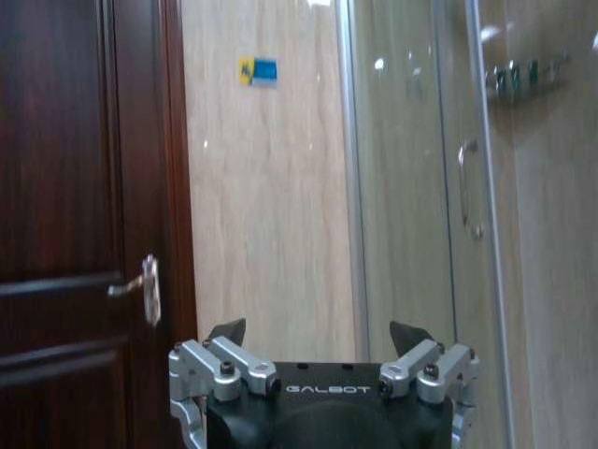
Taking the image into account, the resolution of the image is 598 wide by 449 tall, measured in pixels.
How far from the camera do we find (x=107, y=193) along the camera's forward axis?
2.816 feet

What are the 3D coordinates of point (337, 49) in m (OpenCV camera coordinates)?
(0.124, -0.462, 1.030)

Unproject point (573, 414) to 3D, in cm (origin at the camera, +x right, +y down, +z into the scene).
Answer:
(101.9, 51.9, 112.7)

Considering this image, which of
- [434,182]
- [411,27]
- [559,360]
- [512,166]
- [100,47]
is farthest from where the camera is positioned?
[512,166]

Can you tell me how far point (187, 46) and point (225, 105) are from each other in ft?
0.523

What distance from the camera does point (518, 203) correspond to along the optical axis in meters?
1.342

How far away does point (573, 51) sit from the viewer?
1144mm

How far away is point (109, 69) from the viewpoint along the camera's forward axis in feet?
2.862

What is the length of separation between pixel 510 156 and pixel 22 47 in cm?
176.4

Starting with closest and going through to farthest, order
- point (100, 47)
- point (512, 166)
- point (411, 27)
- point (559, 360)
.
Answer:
1. point (411, 27)
2. point (100, 47)
3. point (559, 360)
4. point (512, 166)

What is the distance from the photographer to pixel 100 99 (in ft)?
2.825

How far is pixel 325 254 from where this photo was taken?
38.57 inches

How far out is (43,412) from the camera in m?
0.791

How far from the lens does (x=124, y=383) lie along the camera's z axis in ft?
2.806

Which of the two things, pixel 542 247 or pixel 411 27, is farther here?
pixel 542 247

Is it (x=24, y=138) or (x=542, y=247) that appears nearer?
(x=24, y=138)

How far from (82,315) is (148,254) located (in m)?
0.202

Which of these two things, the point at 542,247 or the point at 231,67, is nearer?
the point at 231,67

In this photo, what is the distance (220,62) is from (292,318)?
0.615 metres

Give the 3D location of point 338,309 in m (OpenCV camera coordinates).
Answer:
(0.121, 0.193, 0.986)

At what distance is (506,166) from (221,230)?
4.089 ft

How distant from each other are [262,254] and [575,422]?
1256mm

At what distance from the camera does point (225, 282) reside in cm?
87.0
